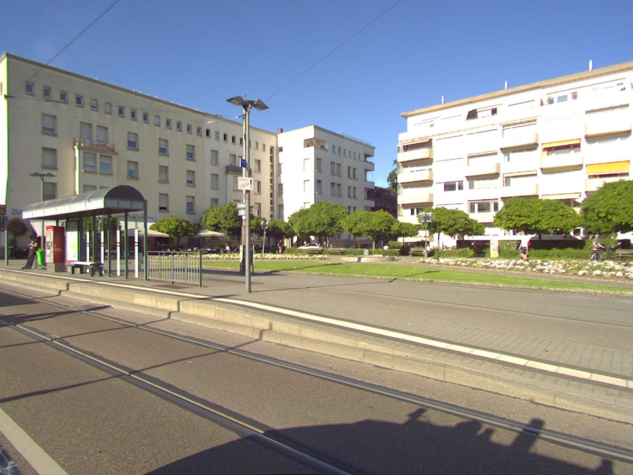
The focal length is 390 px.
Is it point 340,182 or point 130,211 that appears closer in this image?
point 130,211

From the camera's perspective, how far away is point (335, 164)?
63.6 meters

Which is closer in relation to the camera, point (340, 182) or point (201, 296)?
point (201, 296)

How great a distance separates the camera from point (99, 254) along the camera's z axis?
1776 cm

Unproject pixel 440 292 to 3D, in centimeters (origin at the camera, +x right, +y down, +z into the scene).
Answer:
(358, 154, 1169)

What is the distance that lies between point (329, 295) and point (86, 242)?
11.0 m

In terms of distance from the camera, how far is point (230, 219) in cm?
4579

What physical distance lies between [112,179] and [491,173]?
42.7 m

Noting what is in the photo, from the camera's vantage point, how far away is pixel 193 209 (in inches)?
2005

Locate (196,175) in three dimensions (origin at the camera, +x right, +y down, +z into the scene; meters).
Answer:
(-15.84, -7.91, 51.04)

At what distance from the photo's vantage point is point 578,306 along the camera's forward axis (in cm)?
958

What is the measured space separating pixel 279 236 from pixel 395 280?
39.9 metres

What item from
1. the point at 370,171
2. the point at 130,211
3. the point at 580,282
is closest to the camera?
the point at 130,211

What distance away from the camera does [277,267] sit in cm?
2213

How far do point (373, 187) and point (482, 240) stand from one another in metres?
28.2

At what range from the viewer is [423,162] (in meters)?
52.7

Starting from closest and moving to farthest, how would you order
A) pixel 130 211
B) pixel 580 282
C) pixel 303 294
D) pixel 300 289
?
pixel 303 294, pixel 300 289, pixel 130 211, pixel 580 282

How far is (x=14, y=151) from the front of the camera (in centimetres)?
3498

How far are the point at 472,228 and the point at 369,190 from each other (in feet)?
128

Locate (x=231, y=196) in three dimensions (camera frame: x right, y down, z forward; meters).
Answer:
(-11.98, -5.64, 54.80)

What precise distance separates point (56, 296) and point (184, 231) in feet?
101

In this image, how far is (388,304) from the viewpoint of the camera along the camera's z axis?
8.73 meters

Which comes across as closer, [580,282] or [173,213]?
[580,282]
